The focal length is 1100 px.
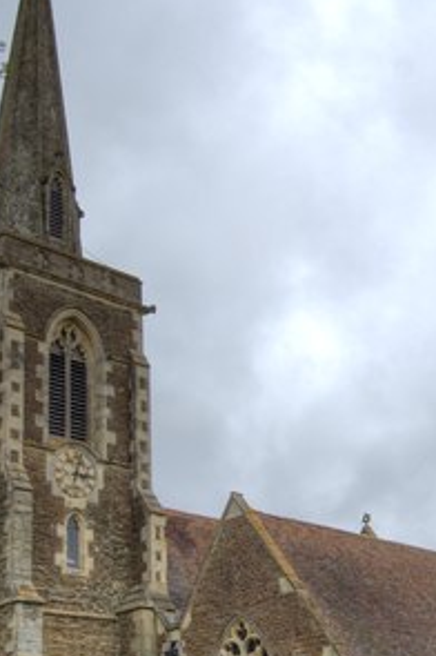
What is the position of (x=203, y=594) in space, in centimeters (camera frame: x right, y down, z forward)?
(-37, 641, 2584)

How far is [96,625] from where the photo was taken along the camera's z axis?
86.3 ft

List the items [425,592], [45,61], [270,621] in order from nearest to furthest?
[270,621] → [425,592] → [45,61]

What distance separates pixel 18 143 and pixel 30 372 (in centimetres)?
771

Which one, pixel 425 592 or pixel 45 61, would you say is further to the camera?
pixel 45 61

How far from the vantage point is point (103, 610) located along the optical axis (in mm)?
26684

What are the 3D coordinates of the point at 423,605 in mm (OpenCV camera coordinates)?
(5191, 6996, 26840)

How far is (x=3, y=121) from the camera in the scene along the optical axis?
33065 mm

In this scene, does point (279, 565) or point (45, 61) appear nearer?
point (279, 565)

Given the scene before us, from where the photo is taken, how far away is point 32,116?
33185 mm

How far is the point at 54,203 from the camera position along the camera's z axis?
31.9 metres

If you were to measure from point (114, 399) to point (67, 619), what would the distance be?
21.4ft

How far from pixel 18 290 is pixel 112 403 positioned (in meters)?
3.83

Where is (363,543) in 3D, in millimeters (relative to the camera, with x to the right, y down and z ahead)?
(3926, 5806, 28976)

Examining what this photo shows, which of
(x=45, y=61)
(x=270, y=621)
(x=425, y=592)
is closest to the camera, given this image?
(x=270, y=621)

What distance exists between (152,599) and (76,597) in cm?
187

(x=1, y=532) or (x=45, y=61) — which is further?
(x=45, y=61)

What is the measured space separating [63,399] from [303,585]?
870 cm

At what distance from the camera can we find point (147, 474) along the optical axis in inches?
1157

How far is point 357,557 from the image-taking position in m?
27.7

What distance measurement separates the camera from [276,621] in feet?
77.2

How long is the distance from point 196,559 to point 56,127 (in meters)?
13.3

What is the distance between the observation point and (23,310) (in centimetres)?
2875
